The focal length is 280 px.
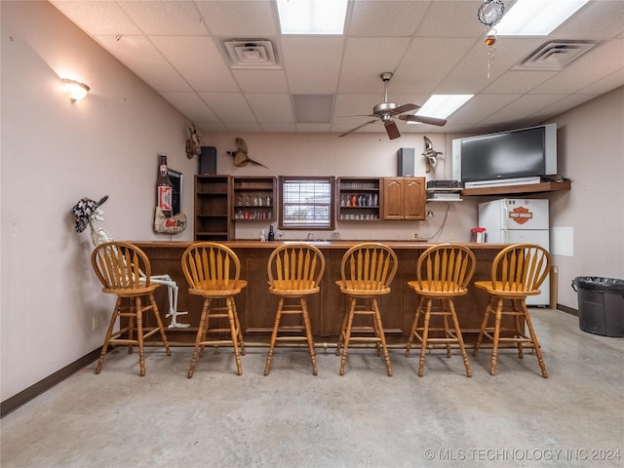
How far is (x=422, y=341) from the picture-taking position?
88.2 inches

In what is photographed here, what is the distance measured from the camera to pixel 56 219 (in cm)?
214

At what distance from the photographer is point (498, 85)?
337 cm

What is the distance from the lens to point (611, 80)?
321cm

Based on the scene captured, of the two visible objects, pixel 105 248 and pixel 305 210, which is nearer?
pixel 105 248

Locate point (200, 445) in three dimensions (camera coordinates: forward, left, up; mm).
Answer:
(1516, 611, -1156)

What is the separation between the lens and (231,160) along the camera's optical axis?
5.15m

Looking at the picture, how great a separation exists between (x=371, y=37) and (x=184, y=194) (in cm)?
350

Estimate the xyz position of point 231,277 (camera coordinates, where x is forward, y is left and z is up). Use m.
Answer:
(2.72, 0.79, -0.43)

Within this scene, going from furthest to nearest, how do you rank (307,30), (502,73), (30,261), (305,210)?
(305,210), (502,73), (307,30), (30,261)

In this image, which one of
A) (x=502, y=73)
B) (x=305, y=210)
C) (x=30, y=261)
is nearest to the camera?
(x=30, y=261)

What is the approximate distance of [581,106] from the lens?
3906 mm

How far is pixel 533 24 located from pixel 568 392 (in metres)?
2.97

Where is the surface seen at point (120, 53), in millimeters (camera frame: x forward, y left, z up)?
(2719, 1882, 1776)

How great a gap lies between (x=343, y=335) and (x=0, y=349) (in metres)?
2.39

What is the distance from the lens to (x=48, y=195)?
208cm

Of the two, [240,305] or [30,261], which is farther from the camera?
[240,305]

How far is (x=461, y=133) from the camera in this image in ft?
16.7

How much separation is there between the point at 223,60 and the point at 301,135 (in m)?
2.42

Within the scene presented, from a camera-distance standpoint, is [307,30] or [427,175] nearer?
[307,30]

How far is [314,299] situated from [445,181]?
3.44m

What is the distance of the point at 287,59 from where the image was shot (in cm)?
284

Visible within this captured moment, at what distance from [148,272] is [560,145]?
5.81 metres
